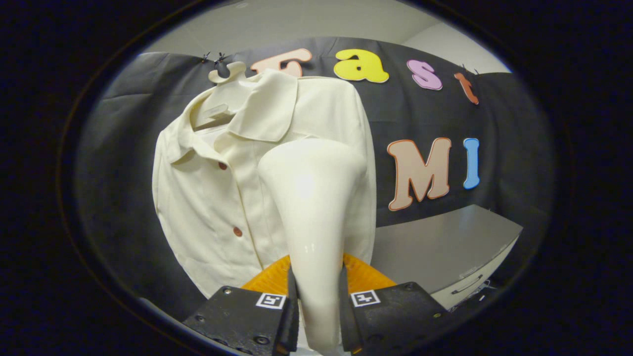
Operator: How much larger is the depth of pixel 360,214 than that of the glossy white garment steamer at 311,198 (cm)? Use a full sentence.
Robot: Along the optical axis, pixel 360,214 lies beyond the glossy white garment steamer at 311,198 by 8.3 centimeters.
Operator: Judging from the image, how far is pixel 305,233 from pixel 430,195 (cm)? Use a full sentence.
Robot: Pixel 430,195 lies at a distance from pixel 305,233 of about 67.6 centimeters.
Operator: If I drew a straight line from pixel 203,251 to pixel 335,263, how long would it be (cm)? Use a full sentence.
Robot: A string stretched from pixel 203,251 to pixel 335,263 would measure 23.3 centimeters.
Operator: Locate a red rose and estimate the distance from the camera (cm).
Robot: There isn't a red rose in this view.
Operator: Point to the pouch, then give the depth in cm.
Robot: No pouch in view, so I can't say.
